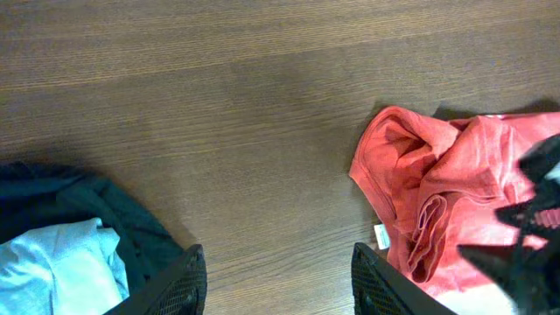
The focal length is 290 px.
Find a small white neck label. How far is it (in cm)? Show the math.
Pixel: (383, 235)
Opposite edges: (379, 224), (385, 249)
Size in pixels = √((385 - 379)² + (249 - 224)²) = 26 px
Physical size ≈ 3.6 cm
Distance = focal length · physical size / size in pixels = 290 · 3.6 / 26 = 40.2 cm
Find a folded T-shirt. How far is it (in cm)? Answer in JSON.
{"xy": [455, 183], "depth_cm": 35.9}
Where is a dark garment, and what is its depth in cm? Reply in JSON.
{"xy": [96, 206], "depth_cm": 27.3}
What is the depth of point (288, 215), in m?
0.362
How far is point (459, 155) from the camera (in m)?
0.363
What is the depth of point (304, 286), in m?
0.365
